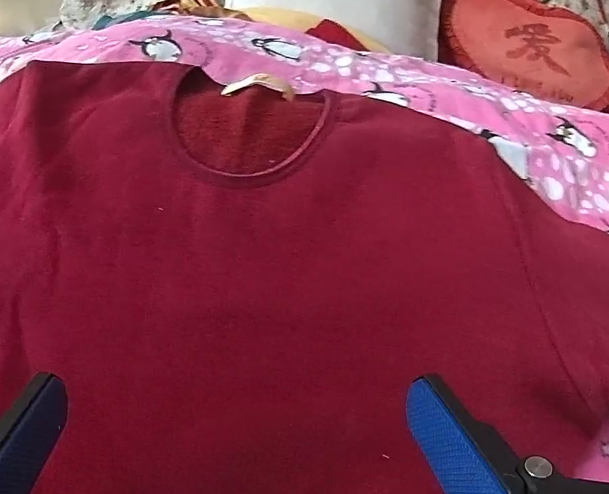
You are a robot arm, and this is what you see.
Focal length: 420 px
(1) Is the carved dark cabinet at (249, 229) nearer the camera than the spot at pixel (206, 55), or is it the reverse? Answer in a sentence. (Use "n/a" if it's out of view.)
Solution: n/a
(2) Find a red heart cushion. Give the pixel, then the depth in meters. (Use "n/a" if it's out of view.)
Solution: (531, 45), 0.61 meters
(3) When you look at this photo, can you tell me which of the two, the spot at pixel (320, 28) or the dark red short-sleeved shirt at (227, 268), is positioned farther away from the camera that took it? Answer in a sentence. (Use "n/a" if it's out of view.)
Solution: The spot at pixel (320, 28) is the more distant one.
